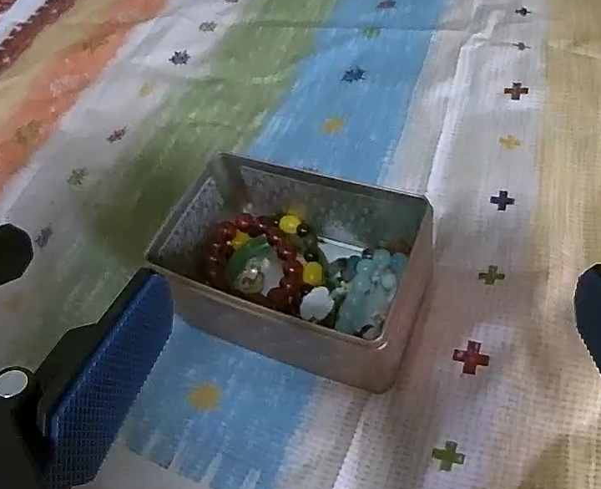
Prompt: Need depth of the point at (x=502, y=263) from the camera. Roughly is fine. Tell me briefly.
Response: Roughly 30 centimetres from the viewpoint.

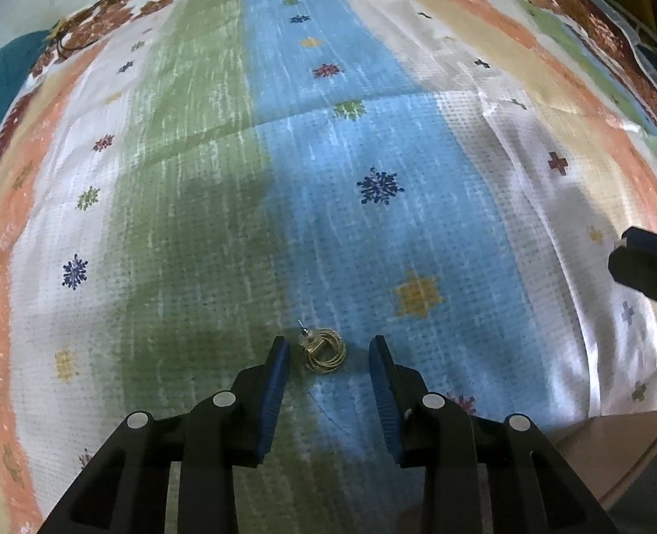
Prompt: Need depth of the point at (x=277, y=57) from the camera. Roughly is fine. Tell me briefly.
Response: Roughly 19 centimetres from the viewpoint.

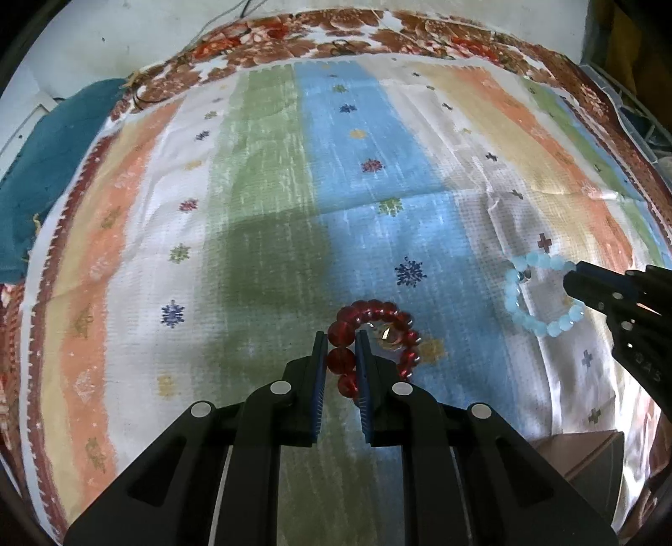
Prompt: Need depth of the point at (x=292, y=132) from the camera. Roughly is fine. Tell me briefly.
Response: Roughly 26 centimetres from the viewpoint.

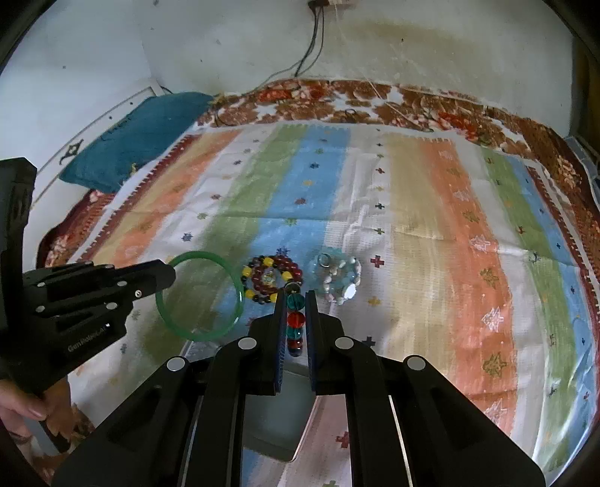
Prompt: Need depth of the point at (x=252, y=57) from the camera. Roughly is fine. Tell me briefly.
Response: Roughly 72 centimetres from the viewpoint.

